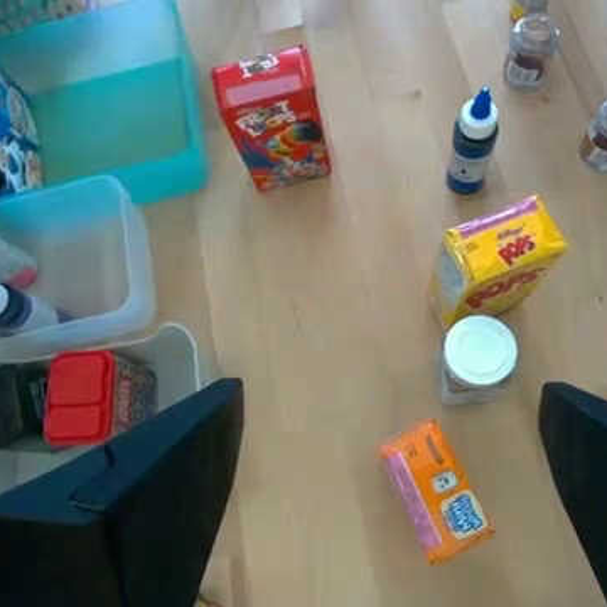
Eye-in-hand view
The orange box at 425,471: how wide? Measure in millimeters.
Roughly 37 millimeters.
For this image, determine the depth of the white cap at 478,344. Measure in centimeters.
The depth is 34.2 centimeters.
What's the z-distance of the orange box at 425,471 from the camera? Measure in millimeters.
306 millimeters or so.
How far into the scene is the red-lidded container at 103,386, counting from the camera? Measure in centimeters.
It's roughly 38.4 centimeters from the lens.
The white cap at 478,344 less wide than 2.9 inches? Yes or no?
Yes.
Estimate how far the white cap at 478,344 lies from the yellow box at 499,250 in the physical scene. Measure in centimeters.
I get 6.0 centimeters.
